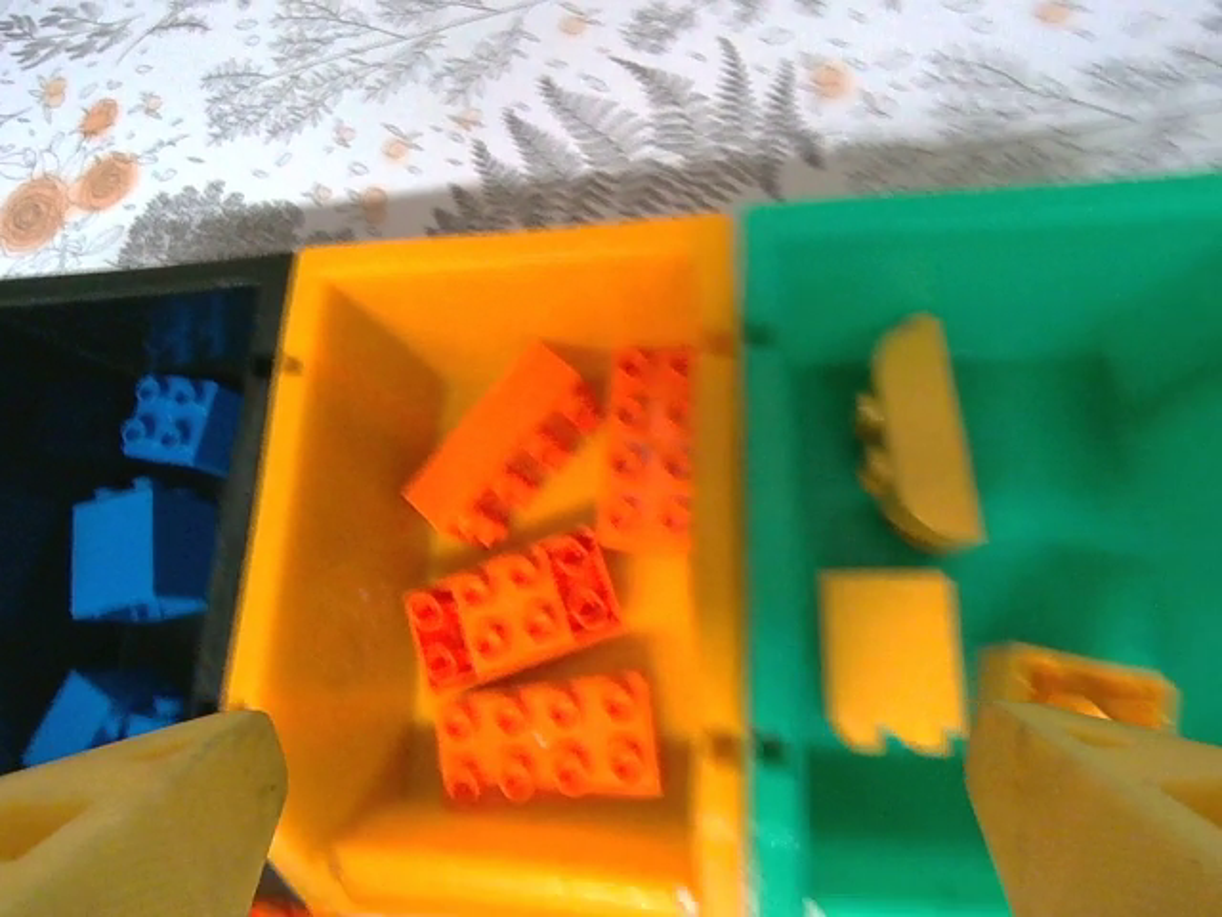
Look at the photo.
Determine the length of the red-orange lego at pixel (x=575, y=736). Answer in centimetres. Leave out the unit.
6.4
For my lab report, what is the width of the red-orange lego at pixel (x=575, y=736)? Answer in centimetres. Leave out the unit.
3.0
